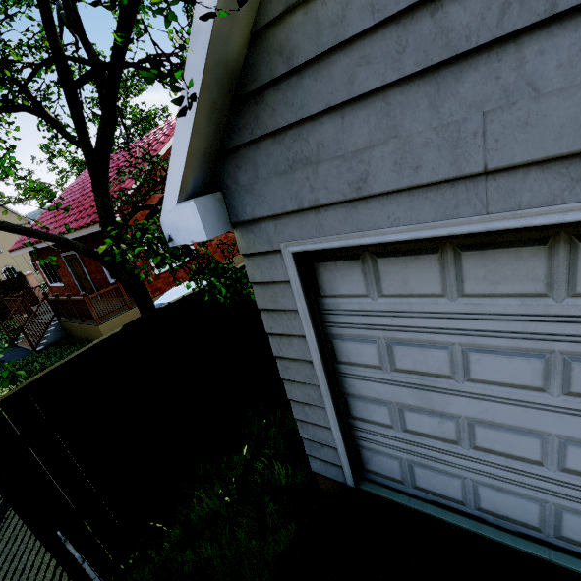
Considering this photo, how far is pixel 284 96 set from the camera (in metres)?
1.88

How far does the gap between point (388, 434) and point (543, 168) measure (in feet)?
7.36

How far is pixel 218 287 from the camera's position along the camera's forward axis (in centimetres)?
223

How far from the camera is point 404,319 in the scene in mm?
2178

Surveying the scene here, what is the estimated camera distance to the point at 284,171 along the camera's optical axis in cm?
207

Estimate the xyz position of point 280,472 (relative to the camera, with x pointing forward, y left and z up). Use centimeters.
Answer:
(406, 13, -239)

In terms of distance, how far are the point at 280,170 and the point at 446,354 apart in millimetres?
1653

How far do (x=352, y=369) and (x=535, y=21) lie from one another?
2.23 m

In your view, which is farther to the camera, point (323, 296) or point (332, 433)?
point (332, 433)

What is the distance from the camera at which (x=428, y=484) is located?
2.72 meters

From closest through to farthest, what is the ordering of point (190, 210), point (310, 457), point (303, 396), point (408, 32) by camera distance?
point (408, 32)
point (190, 210)
point (303, 396)
point (310, 457)

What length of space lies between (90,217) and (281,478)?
1019cm

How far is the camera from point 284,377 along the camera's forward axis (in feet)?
9.70

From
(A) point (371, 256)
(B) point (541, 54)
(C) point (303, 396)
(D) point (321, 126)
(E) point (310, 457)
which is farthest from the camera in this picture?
(E) point (310, 457)

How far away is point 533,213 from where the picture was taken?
1.45m

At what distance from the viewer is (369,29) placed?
5.03ft

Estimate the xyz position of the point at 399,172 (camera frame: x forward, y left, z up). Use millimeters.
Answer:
(1687, -578, 621)

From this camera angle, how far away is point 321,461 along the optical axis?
3239 mm

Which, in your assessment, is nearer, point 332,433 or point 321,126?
point 321,126

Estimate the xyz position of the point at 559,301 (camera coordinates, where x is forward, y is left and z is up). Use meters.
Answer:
(1.65, -1.40, -0.06)

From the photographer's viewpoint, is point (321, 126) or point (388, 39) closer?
point (388, 39)

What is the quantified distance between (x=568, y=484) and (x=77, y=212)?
15.0 meters

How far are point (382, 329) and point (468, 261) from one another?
2.48ft
